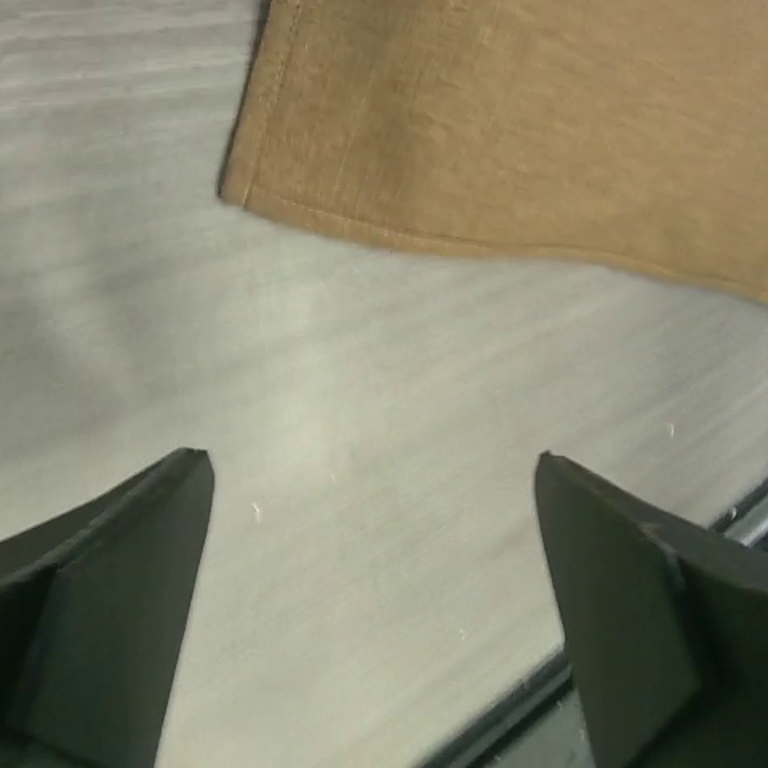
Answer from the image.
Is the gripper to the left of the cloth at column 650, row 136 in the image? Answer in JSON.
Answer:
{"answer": true}
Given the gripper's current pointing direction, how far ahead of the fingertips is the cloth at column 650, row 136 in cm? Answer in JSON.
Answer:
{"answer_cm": 23.7}
